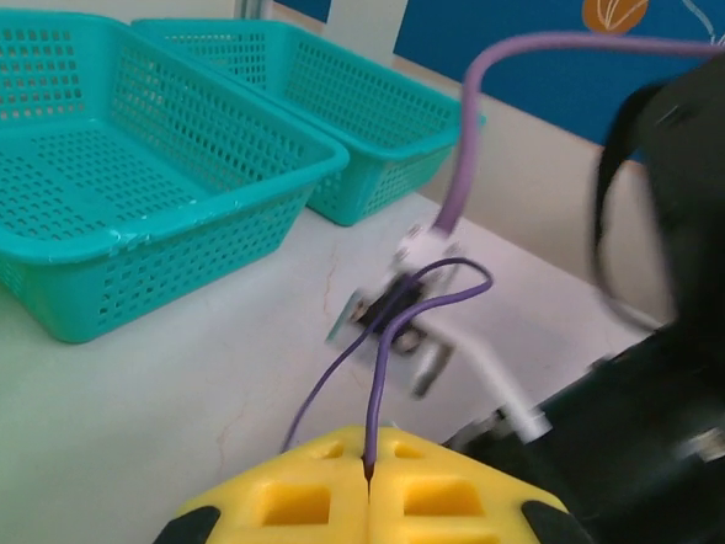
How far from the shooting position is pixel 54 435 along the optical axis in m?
0.258

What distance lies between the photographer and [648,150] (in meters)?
0.111

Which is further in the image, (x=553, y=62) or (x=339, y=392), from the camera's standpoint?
(x=553, y=62)

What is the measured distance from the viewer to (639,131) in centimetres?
11.5

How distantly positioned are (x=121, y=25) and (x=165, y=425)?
0.426 m

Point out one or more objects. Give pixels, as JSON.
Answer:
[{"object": "thin purple strand", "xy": [382, 347]}]

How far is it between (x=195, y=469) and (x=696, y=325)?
246mm

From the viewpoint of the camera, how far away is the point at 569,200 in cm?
58.9

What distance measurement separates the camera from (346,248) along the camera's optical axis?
474 millimetres

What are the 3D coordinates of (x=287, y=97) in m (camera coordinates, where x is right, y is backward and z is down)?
(-0.112, -0.718, -0.259)

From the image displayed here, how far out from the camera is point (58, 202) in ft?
1.324

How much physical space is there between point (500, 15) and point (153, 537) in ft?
1.943

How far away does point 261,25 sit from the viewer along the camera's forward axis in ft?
2.167

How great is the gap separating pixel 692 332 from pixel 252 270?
1.106 ft

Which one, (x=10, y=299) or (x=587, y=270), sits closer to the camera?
(x=10, y=299)

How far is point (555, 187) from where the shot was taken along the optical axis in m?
0.593

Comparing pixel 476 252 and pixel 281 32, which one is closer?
pixel 476 252

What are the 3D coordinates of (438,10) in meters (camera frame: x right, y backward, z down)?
(0.093, -0.586, -0.319)
